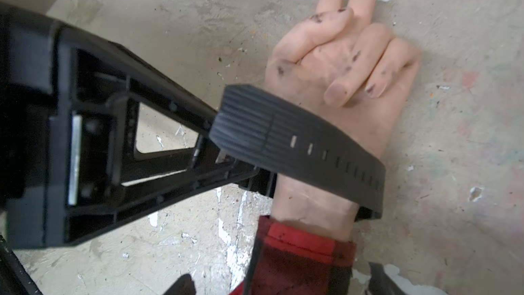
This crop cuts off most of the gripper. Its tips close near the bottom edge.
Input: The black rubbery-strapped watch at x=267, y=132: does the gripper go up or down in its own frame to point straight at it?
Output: Shift up.
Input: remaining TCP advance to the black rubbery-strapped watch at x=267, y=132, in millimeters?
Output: Roughly 11 mm ahead of the tips.
